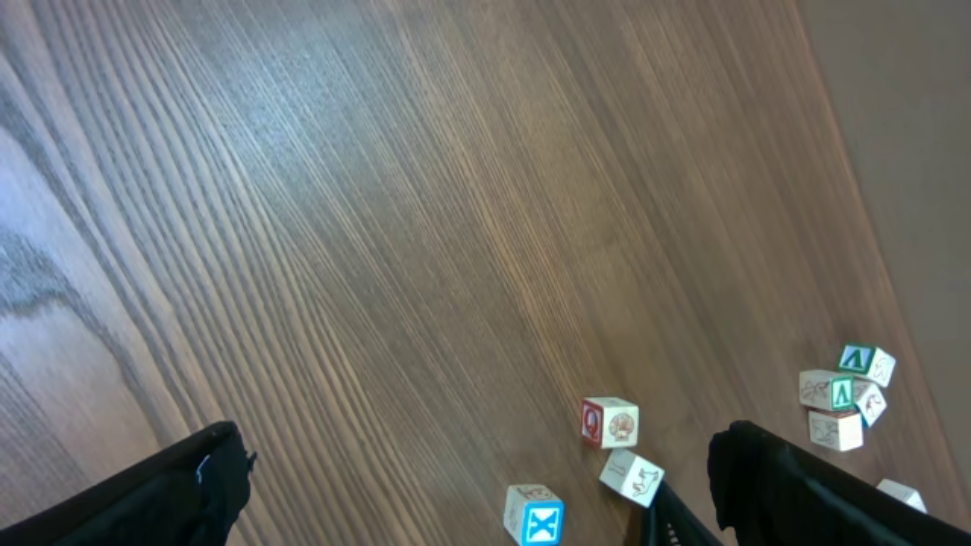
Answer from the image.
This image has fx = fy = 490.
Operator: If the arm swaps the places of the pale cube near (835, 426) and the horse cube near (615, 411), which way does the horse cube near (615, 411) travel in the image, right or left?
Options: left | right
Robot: right
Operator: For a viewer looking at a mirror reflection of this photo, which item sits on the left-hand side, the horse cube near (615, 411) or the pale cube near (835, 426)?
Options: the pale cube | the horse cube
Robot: the pale cube
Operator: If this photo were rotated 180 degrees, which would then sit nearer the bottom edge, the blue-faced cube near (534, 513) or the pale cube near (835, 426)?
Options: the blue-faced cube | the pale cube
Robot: the pale cube
